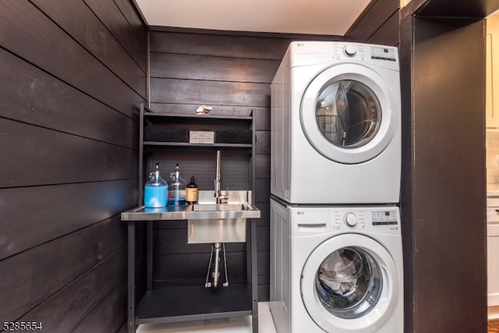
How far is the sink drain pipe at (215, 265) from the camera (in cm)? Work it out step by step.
Endpoints: (215, 243), (217, 287)
Real size ≈ 35.0 cm
Size in the image = √((217 − 215)² + (287 − 243)²) = 44 px
Focal length ≈ 220 px
Distance from the camera = focal length × real size / size in the image = 220 × 35.0 / 44 = 175.0 cm
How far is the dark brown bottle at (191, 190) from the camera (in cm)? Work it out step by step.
Endpoints: (192, 176), (192, 204)
Real size ≈ 20.9 cm
Size in the image = 204 − 176 = 28 px
Distance from the camera = focal length × real size / size in the image = 220 × 20.9 / 28 = 164.2 cm
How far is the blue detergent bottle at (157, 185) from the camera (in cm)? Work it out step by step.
Endpoints: (157, 162), (155, 208)
Real size ≈ 30.5 cm
Size in the image = √((157 − 155)² + (208 − 162)²) = 46 px
Distance from the camera = focal length × real size / size in the image = 220 × 30.5 / 46 = 145.9 cm
